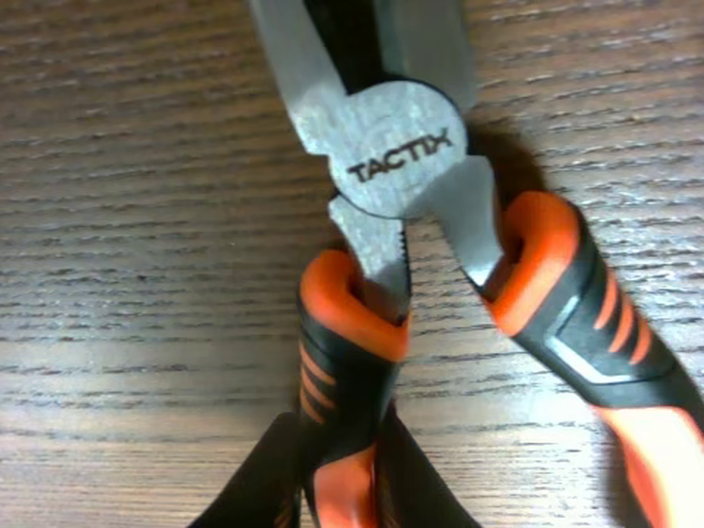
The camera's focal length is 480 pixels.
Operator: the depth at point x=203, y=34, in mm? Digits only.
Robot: 63
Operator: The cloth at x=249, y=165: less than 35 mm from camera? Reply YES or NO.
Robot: Not in frame.
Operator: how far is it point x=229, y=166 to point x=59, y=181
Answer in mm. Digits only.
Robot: 29
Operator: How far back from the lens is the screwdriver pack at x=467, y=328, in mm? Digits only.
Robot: Not in this picture.
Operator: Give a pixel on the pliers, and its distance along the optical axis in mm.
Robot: x=404, y=140, 62 mm
